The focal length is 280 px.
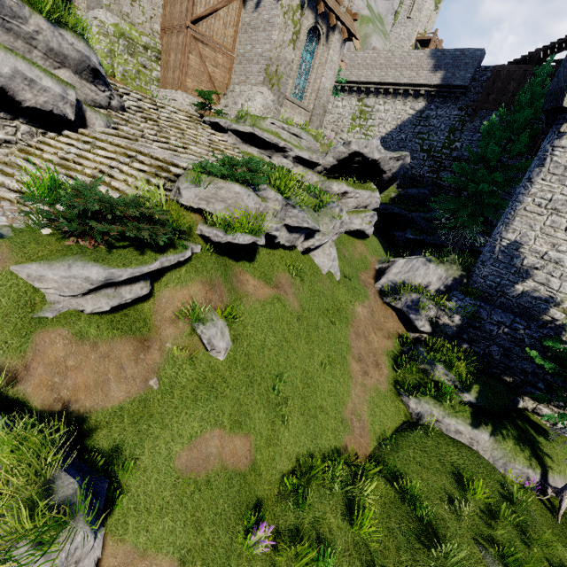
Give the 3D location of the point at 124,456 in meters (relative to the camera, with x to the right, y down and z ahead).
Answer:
(-2.89, 3.15, 5.15)

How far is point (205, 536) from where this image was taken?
5.33 m

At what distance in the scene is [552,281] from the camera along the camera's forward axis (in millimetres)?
11148

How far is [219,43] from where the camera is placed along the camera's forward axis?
15.8m

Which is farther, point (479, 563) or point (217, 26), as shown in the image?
point (217, 26)

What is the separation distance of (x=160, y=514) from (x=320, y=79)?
22.1 m

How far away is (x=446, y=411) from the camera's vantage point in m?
10.3

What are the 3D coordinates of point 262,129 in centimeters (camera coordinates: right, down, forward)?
(-112, -828, 1527)

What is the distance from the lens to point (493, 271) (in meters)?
12.4

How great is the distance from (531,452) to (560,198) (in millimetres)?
9324

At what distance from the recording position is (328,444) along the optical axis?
8.30m

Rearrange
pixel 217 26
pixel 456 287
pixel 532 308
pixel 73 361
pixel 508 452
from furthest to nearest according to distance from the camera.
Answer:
1. pixel 217 26
2. pixel 456 287
3. pixel 532 308
4. pixel 508 452
5. pixel 73 361

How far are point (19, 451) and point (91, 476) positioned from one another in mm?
1151

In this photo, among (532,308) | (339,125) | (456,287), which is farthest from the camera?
(339,125)

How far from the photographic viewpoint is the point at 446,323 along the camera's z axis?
42.0 ft

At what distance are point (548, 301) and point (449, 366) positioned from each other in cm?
468

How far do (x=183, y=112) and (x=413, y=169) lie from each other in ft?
68.4

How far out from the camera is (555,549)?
6.99 meters

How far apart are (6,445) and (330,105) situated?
1415 inches

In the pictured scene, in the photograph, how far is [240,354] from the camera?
7.71 metres

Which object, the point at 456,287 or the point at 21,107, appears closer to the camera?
the point at 21,107

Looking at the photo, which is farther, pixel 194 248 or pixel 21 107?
pixel 21 107

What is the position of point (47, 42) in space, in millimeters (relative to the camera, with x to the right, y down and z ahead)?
(-6962, -7092, 8359)
